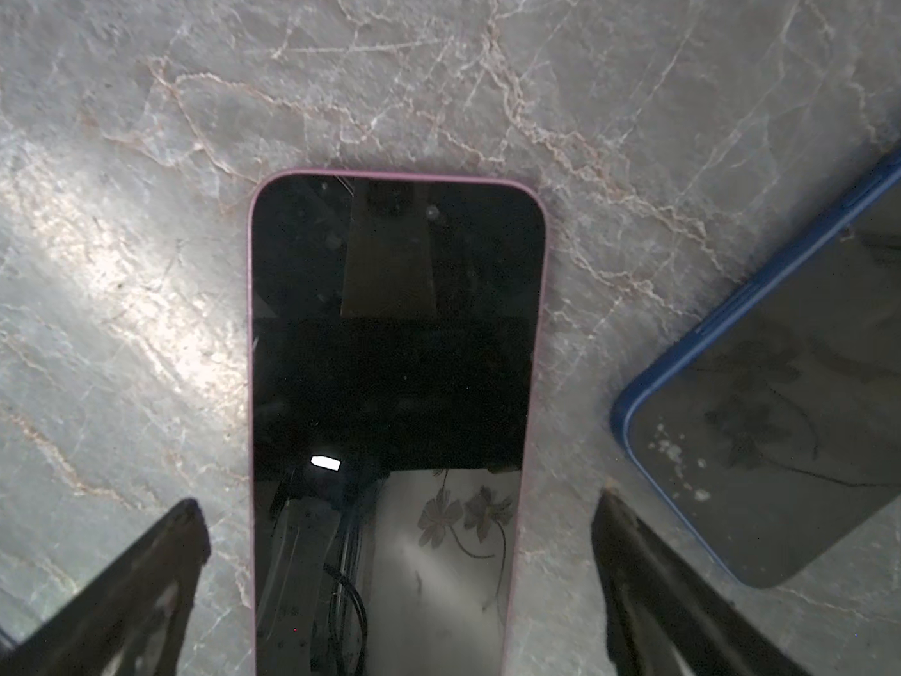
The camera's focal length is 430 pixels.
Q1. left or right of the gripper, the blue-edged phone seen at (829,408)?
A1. right

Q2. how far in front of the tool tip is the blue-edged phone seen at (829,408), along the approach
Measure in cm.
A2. approx. 2.6 cm

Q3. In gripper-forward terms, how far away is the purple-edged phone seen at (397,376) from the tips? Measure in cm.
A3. approx. 2.6 cm

